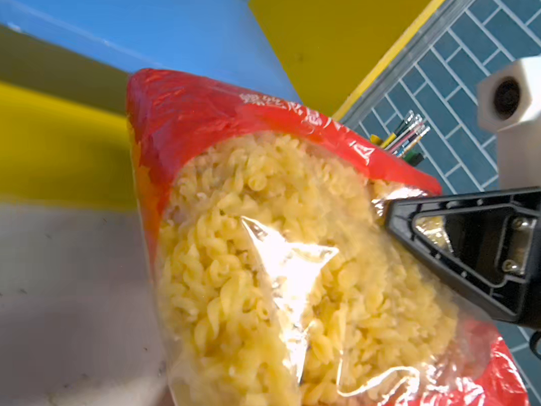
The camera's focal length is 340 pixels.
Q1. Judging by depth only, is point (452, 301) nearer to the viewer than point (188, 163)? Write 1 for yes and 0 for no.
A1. 0

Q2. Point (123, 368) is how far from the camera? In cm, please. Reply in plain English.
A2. From the lens, point (123, 368) is about 23.5 centimetres away.

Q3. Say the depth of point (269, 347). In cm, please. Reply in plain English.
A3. The distance between the lens and point (269, 347) is 8.0 centimetres.

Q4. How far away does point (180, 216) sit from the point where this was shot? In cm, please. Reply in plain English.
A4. The distance between the lens and point (180, 216) is 10.6 centimetres.

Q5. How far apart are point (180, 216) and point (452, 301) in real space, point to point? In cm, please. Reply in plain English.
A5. Point (180, 216) and point (452, 301) are 13.4 centimetres apart.

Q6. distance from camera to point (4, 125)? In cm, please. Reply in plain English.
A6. The camera sees point (4, 125) at a depth of 29.1 centimetres.

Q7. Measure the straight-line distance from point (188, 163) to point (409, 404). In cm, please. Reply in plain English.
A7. From point (188, 163) to point (409, 404) it is 11.9 centimetres.

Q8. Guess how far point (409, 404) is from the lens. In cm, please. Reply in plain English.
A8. Looking through the camera, point (409, 404) is about 12.3 centimetres away.

